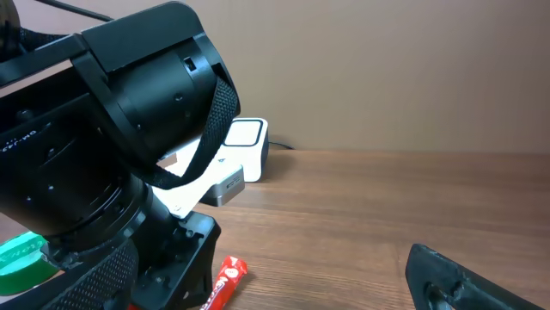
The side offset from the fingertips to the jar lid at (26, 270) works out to 22 centimeters left.
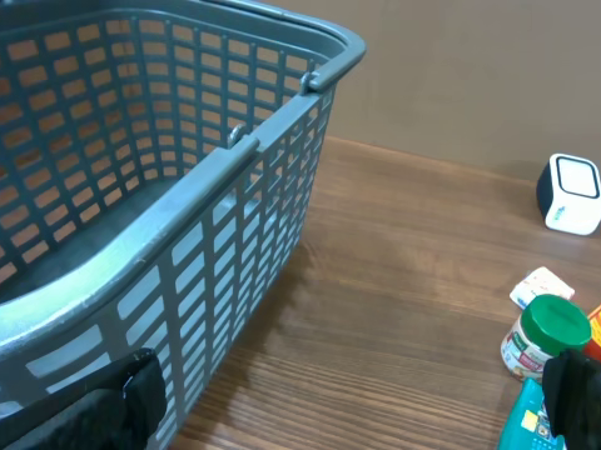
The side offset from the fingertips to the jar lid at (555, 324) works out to 20 centimeters right.
